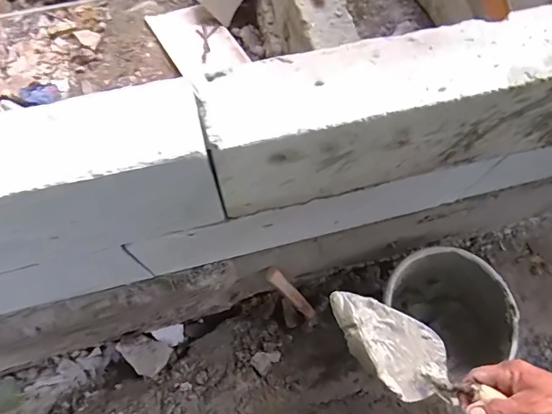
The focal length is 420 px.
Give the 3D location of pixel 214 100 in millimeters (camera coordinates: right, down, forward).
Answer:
(-64, -111, 443)

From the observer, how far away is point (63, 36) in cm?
141.9

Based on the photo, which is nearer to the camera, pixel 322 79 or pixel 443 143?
pixel 322 79

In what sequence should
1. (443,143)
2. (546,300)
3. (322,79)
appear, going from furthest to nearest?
(546,300)
(443,143)
(322,79)

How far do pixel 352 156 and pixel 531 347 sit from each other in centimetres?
99.9

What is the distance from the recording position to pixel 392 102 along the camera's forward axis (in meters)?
0.446

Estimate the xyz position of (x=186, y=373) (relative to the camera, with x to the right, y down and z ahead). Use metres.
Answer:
(-0.222, 0.415, 1.053)

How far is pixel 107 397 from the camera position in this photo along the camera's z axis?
1.040 m

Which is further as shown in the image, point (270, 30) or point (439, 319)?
point (270, 30)

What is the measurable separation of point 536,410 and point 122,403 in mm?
911

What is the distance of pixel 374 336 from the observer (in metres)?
0.498

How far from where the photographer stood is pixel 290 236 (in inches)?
32.54

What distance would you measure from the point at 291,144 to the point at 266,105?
4.9 centimetres

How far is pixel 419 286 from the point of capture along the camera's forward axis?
1031 mm

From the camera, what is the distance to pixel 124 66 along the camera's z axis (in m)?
1.357

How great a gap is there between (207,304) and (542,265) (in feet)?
3.025

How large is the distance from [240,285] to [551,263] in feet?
2.842

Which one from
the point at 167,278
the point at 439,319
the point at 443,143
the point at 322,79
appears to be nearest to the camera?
the point at 322,79

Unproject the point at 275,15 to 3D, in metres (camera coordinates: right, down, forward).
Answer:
(-0.001, -0.588, 1.299)

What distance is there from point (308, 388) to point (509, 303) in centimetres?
52.8

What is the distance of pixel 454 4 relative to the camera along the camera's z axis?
1.182 metres

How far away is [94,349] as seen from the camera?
1.175 metres

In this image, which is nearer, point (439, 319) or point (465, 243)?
point (439, 319)
